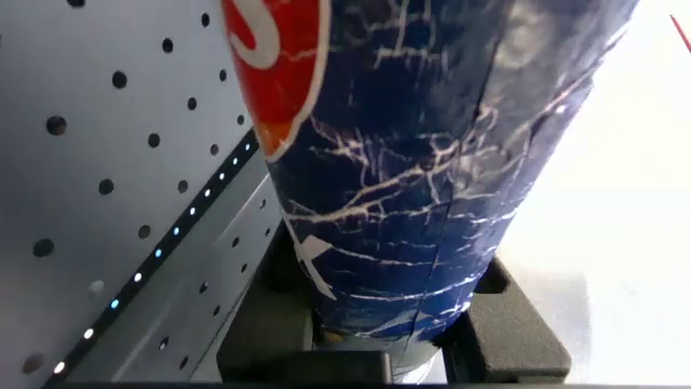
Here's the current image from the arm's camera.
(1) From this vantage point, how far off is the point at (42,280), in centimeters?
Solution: around 11.6 cm
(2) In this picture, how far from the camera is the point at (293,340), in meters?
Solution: around 0.068 m
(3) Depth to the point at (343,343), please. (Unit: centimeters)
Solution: around 7.9 cm
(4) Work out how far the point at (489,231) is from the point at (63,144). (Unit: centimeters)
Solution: around 13.0 cm
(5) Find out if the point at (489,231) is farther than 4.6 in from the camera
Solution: no
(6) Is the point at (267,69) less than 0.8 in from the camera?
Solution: no
